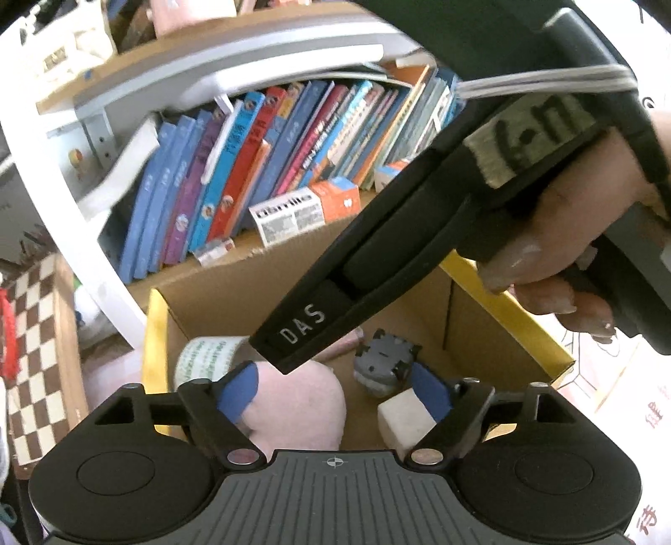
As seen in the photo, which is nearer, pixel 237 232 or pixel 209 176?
pixel 209 176

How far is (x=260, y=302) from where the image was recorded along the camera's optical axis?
29.1 centimetres

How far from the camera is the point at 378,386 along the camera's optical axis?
0.747ft

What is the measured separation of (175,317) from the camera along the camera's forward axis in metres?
0.26

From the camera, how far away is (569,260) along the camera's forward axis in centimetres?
6.9

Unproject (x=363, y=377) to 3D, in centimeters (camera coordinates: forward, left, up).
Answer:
(23.5, -2.1, -6.8)

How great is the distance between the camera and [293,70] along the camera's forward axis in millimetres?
240

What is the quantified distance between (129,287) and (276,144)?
292 mm

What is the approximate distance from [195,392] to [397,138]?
47.2 centimetres

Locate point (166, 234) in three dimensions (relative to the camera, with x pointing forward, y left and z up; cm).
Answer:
(37.9, 23.3, 7.5)

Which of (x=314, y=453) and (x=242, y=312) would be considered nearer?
(x=314, y=453)

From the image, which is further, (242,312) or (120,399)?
(242,312)

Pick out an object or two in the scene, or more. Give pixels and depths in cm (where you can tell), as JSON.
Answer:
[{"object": "pink plush", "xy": [297, 407], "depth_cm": 19.8}, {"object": "small grey toy", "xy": [383, 364], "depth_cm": 23.3}, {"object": "white-and-orange carton", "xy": [306, 209], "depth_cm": 39.4}, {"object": "cardboard box", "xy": [234, 289], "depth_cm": 27.2}, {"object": "chessboard", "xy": [33, 348]}, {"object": "white block", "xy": [401, 416], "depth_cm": 19.5}]

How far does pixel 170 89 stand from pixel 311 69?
0.32 meters

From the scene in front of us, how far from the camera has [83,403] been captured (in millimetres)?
245

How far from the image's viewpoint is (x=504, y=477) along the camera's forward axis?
0.159 ft

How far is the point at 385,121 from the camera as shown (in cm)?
42.4

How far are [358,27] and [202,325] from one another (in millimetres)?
459
